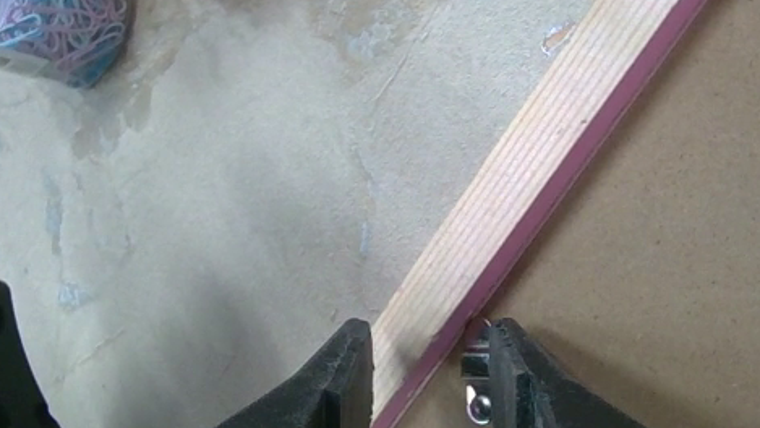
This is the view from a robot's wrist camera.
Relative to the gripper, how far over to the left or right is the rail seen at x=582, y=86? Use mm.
Around 31 millimeters right.
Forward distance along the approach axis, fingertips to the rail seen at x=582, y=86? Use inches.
Roughly 1.4 inches.
